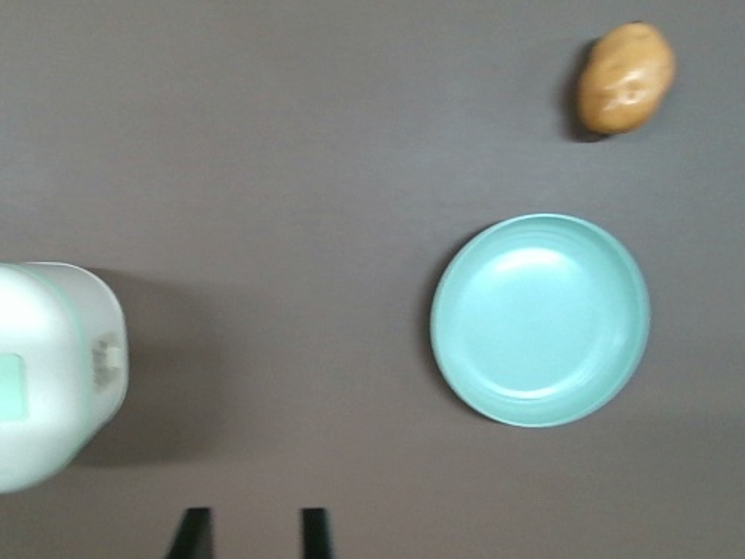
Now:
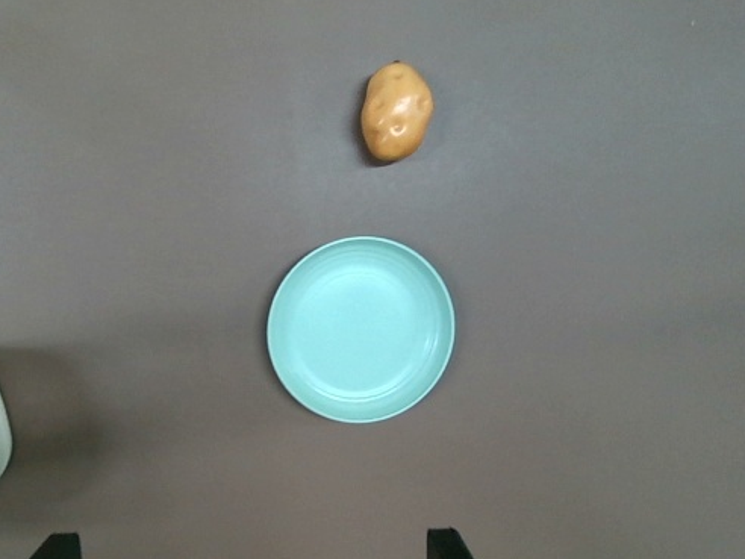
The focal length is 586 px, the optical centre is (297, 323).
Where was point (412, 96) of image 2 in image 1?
[654, 61]
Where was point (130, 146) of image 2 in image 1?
[317, 76]
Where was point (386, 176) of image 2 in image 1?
[593, 154]
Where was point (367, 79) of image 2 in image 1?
[593, 40]
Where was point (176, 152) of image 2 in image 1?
[365, 90]
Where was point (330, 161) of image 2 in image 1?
[533, 127]
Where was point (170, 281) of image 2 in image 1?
[331, 232]
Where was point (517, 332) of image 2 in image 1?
[706, 354]
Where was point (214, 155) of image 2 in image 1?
[406, 100]
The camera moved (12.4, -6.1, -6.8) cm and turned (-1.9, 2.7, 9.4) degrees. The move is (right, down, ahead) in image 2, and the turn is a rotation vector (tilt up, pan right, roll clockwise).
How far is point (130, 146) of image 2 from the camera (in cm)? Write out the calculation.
In image 1: (317, 76)
Lens distortion: small
Without the rotation = (317, 76) rotated by (1.9, -2.7, -9.4) degrees = (247, 55)
Parallax in x = 247 − 130 = 117 px
Pixels from centre = 247 − 297 = -50 px
Depth = (focal length × move right − pixels from centre × move ahead) / parallax = (586 × 12.4 − (-50) × (-6.8)) / 117 = (7266.4 − 340) / 117 = 6926.4 / 117 = 59.2 cm
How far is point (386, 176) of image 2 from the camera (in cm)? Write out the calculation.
In image 1: (593, 154)
Lens distortion: small
Without the rotation = (593, 154) rotated by (1.9, -2.7, -9.4) degrees = (530, 93)
Parallax in x = 530 − 386 = 144 px
Pixels from centre = 530 − 297 = 233 px
Depth = (focal length × move right − pixels from centre × move ahead) / parallax = (586 × 12.4 − 233 × (-6.8)) / 144 = (7266.4 − (-1584.4)) / 144 = 8850.8 / 144 = 61.5 cm
